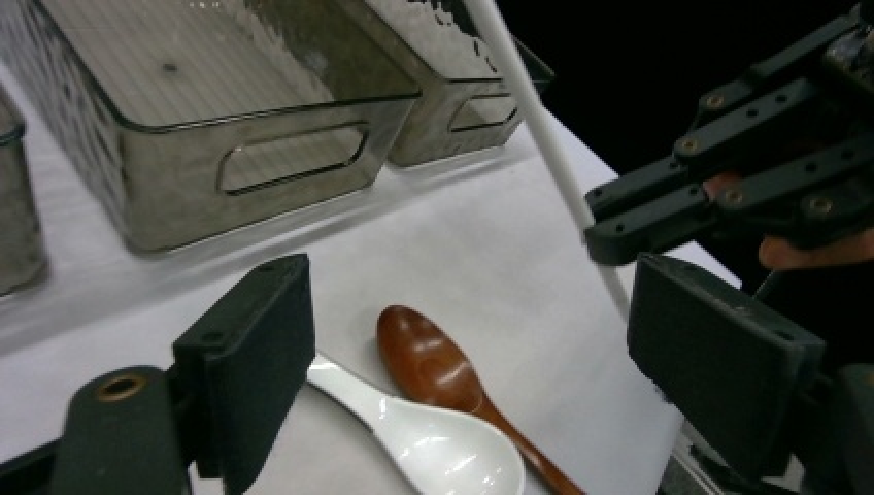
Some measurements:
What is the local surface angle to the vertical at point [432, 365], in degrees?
82

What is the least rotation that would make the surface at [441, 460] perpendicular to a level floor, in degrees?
83

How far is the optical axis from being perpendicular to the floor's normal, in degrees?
42

